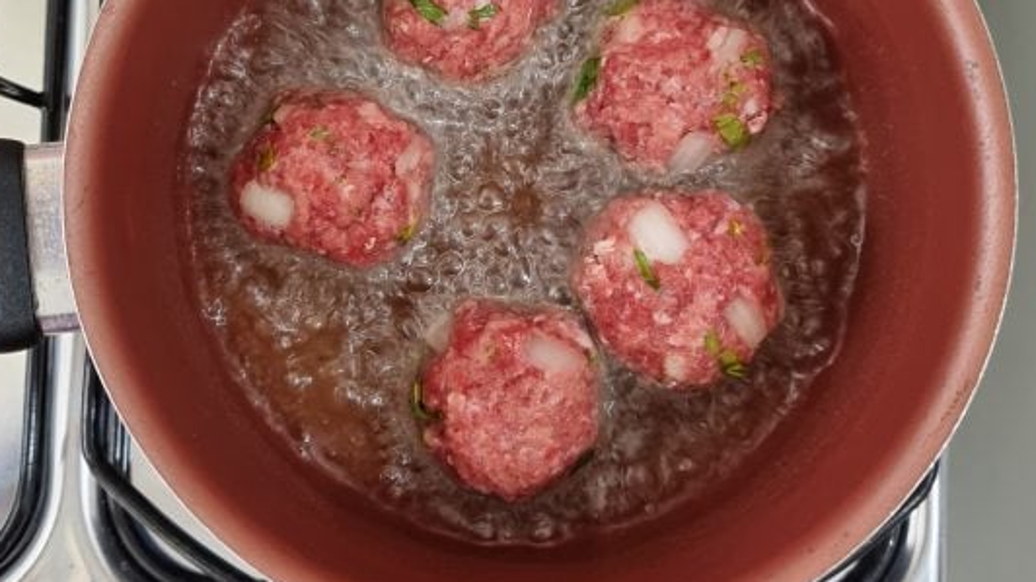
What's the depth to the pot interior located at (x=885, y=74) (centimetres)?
Depth: 37.4 centimetres.
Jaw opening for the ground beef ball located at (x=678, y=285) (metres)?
roughly 0.043 metres
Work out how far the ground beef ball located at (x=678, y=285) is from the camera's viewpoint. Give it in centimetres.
Depth: 38.0 centimetres.
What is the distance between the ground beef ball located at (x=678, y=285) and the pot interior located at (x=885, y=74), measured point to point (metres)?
approx 0.060 metres
